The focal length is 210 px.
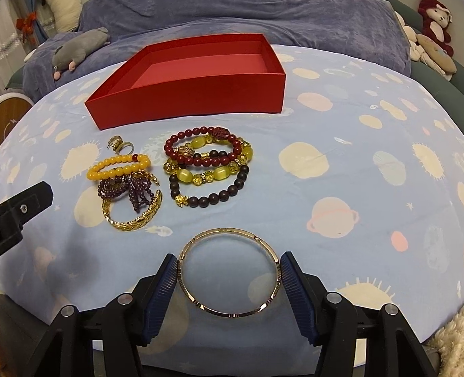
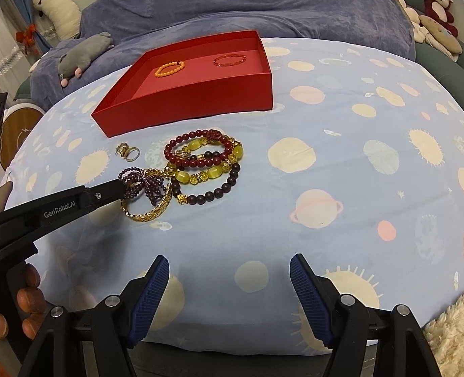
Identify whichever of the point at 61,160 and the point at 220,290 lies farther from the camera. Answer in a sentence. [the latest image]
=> That would be the point at 61,160.
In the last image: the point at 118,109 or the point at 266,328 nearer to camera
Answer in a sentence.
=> It looks like the point at 266,328 is nearer.
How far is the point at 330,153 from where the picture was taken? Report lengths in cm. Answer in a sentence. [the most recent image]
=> I'd say 18.7 cm.
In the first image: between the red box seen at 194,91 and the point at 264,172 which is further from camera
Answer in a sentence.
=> It's the red box seen at 194,91.
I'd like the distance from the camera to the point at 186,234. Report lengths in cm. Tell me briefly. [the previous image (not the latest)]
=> About 14.4 cm.
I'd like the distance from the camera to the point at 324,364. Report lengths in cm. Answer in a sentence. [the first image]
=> I'd estimate 3.8 cm.
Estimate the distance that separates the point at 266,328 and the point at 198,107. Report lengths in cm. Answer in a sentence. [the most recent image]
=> It comes to 23.1 cm.
